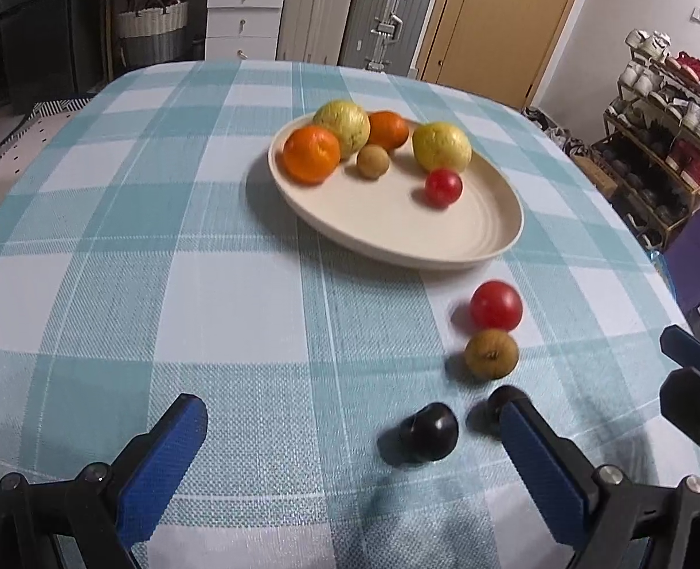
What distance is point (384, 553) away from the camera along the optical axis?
127mm

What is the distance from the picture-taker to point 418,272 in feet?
0.811

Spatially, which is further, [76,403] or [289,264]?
[289,264]

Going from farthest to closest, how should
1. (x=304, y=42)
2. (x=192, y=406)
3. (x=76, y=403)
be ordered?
1. (x=304, y=42)
2. (x=76, y=403)
3. (x=192, y=406)

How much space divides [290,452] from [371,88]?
52.6cm

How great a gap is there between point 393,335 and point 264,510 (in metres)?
0.123

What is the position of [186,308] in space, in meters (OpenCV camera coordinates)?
(-0.096, 0.014, 0.192)

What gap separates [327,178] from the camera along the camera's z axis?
0.959 ft

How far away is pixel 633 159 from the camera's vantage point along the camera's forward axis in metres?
1.417

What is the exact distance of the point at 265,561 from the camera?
4.58 inches

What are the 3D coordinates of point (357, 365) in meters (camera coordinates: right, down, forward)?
(0.004, 0.045, 0.191)

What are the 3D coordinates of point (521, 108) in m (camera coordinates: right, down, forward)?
(1.545, -1.612, 2.642)

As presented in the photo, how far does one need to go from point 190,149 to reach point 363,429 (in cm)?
29.2

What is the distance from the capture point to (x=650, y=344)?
0.843 ft

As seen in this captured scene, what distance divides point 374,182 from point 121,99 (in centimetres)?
38.4

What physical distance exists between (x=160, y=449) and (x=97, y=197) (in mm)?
260

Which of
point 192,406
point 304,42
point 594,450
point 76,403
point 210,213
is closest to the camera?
point 192,406

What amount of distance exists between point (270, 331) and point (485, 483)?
0.147m

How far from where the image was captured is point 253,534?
0.123 meters

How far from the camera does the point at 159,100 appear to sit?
0.368 m

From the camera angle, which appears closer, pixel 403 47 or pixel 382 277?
pixel 382 277

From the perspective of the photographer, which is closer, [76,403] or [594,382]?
[76,403]

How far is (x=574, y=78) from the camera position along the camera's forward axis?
2.046 m
